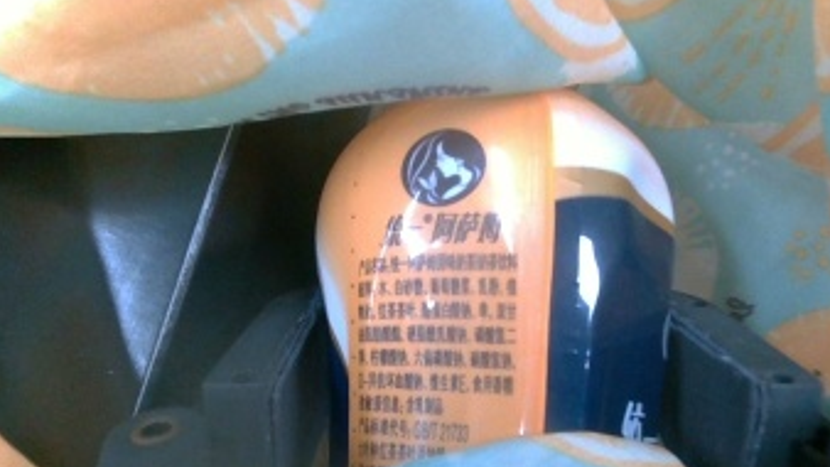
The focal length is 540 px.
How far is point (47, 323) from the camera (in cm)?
12.6
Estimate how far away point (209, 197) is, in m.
0.133
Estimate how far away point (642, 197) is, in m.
0.077
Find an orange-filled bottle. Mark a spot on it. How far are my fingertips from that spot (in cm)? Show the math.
Where the fingertips would meet: pixel (478, 320), depth ≈ 11.2 cm
Orange-filled bottle: pixel (497, 210), depth ≈ 7.0 cm
Forward = object depth - fingertip depth = 7.0 - 11.2 = -4.2 cm
Right of the fingertips ≈ -0.1 cm
Down from the fingertips ≈ -1.7 cm
Distance = √(forward² + right² + down²) = √((-4.2)² + (-0.1)² + (-1.7)²) = 4.5 cm
